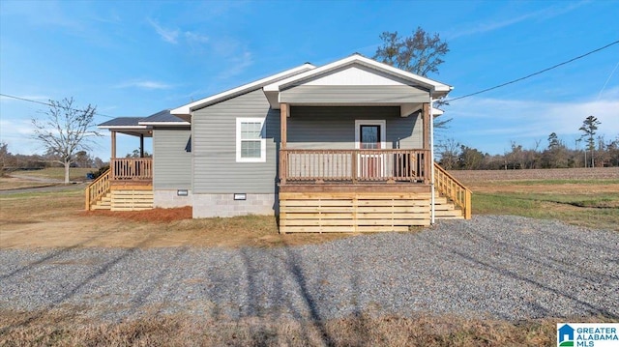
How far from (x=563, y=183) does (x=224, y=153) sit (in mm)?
30816

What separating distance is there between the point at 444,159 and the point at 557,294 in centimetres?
4145

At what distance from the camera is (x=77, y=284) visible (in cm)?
496

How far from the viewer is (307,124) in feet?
36.2

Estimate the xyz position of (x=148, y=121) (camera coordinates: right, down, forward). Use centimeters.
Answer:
(-629, -204, 1300)

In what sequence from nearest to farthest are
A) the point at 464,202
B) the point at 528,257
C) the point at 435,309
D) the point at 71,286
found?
1. the point at 435,309
2. the point at 71,286
3. the point at 528,257
4. the point at 464,202

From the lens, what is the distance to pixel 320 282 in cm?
500

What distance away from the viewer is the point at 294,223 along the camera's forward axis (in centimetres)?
875

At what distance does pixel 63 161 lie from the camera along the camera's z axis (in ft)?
118

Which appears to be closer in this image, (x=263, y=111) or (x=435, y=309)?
(x=435, y=309)

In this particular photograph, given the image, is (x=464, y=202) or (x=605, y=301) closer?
(x=605, y=301)

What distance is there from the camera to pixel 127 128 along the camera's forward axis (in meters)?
14.2

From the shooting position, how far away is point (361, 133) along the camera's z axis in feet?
36.5

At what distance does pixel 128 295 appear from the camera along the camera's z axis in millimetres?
4461

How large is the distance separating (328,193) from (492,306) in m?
5.23

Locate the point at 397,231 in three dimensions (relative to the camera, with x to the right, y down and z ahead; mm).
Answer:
(2291, 1519, 8711)

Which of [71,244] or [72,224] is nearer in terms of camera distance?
[71,244]

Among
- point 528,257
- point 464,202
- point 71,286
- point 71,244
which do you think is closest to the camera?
point 71,286

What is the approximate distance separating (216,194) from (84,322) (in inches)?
289

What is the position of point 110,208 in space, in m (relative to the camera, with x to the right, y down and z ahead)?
(-8.48, 1.49, 14.20)

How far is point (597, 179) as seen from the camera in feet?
106

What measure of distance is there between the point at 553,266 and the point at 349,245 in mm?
3738

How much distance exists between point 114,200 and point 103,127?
10.6 feet
